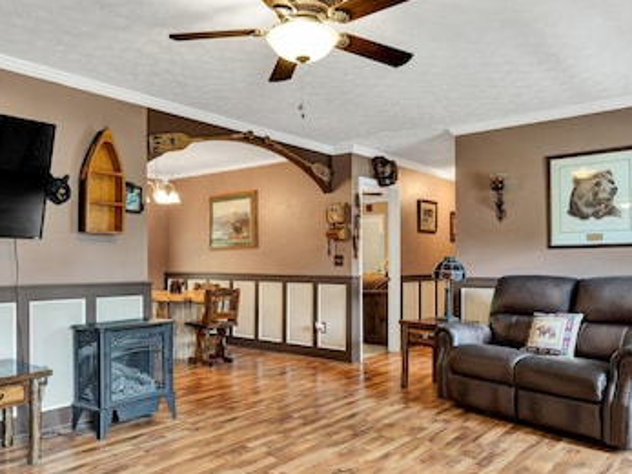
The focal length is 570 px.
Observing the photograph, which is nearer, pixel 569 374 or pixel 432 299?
pixel 569 374

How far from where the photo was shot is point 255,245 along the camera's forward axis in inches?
288

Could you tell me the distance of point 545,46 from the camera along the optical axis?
3610 millimetres

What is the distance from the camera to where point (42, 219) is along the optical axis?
3723mm

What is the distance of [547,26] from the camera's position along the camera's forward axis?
10.9ft

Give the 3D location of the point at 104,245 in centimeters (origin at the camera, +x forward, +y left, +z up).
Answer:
(416, 157, -6)

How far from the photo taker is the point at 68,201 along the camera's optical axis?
3910 millimetres

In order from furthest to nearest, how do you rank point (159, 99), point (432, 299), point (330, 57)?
point (432, 299), point (159, 99), point (330, 57)

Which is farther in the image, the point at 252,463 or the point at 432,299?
the point at 432,299

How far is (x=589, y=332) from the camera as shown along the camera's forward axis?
13.9ft

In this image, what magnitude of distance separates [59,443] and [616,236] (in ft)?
14.7

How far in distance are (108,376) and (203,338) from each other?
2618 millimetres

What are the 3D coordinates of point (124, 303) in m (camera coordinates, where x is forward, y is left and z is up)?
(4.26, 1.46, -0.51)

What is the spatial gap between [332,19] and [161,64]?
1.66 meters

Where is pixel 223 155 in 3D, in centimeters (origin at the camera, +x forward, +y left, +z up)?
(702, 115, 98)

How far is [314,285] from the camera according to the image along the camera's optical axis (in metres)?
6.74

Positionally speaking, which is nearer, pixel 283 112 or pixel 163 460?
pixel 163 460

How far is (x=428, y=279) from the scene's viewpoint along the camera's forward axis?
7909mm

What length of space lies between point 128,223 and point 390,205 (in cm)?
374

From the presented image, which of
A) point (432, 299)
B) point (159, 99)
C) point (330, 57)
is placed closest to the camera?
point (330, 57)

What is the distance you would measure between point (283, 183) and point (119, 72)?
335 cm

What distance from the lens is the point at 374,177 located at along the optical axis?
6.80 metres

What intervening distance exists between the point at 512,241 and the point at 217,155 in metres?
3.59
